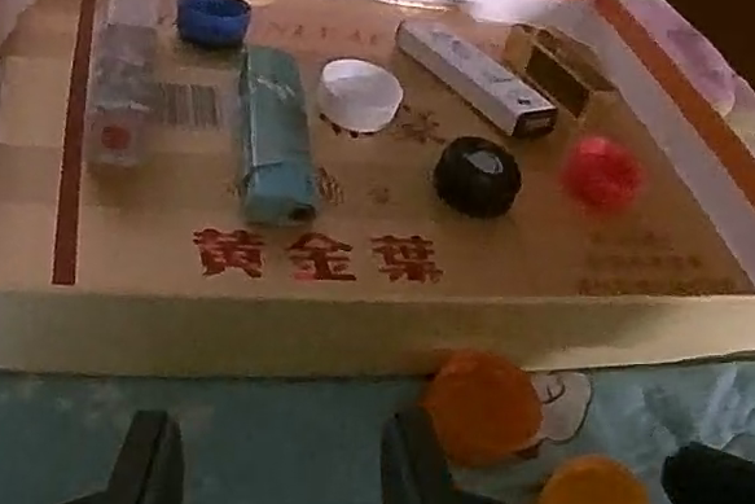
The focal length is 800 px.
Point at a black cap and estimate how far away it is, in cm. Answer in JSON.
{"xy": [473, 172], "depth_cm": 26.3}
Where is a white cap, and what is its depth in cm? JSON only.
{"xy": [358, 97], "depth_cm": 28.0}
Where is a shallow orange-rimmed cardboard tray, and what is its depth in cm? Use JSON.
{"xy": [34, 261], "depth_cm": 21.4}
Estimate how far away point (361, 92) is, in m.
0.283
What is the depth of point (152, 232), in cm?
23.1
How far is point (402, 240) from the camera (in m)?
0.251
